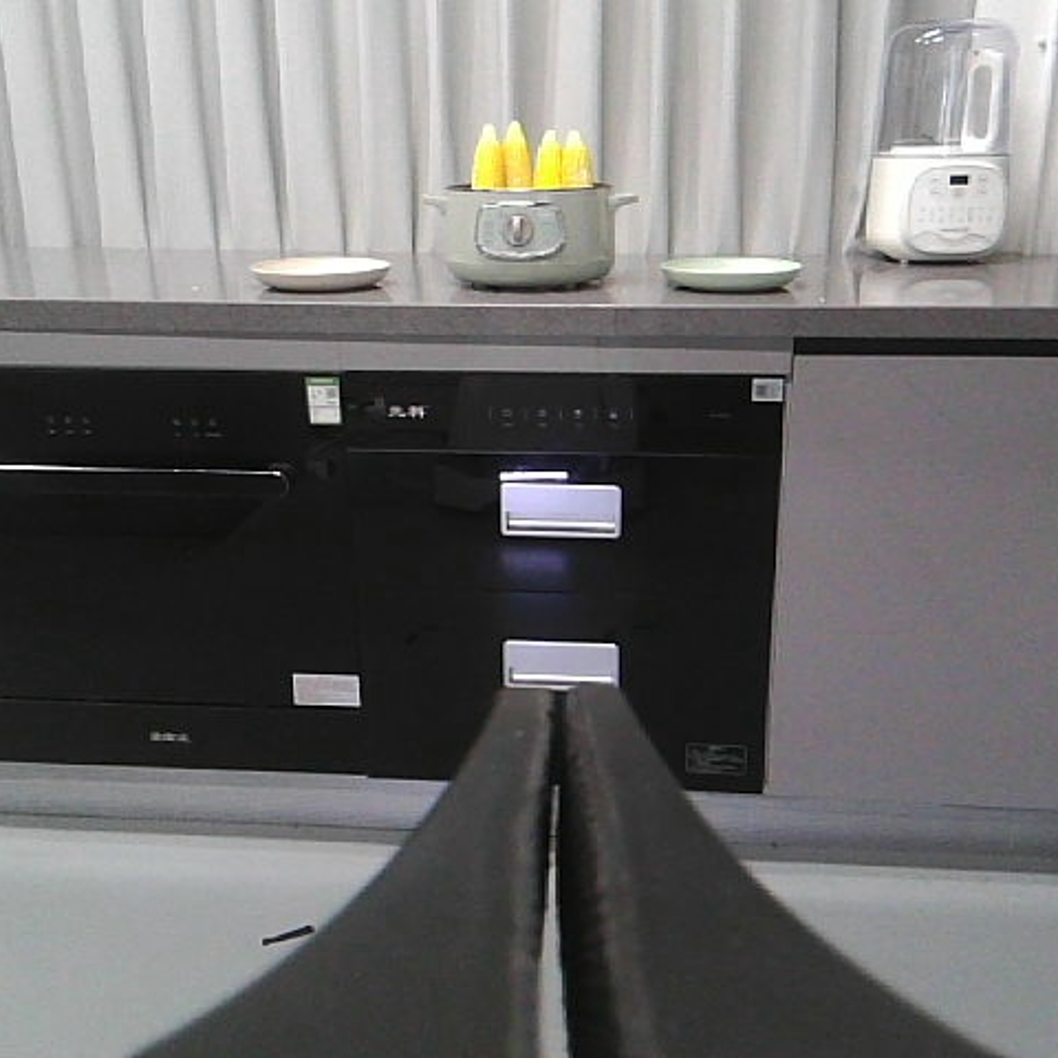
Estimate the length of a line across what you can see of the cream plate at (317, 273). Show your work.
True size ≈ 17.7 cm
Endpoints: (254, 273), (384, 273)
Apparent size = 384 − 254 = 130 px
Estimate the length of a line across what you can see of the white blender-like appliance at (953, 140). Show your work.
True size ≈ 21.7 cm
Endpoints: (879, 136), (1006, 143)
Apparent size = √((1006 − 879)² + (143 − 136)²) = 127 px
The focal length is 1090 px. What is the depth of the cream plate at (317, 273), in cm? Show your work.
Depth = focal length × true size ÷ apparent size = 1090 × 17.7 ÷ 130 = 148.4 cm
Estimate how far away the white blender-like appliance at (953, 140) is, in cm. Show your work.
Depth = focal length × true size ÷ apparent size = 1090 × 21.7 ÷ 127 = 186.2 cm
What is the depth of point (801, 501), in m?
1.452
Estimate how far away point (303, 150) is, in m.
1.972
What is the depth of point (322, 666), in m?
1.598
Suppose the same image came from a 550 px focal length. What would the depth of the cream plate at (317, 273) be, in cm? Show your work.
Depth = focal length × true size ÷ apparent size = 550 × 17.7 ÷ 130 = 74.9 cm
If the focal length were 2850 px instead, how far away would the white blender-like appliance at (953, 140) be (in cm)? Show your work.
Depth = focal length × true size ÷ apparent size = 2850 × 21.7 ÷ 127 = 487.0 cm
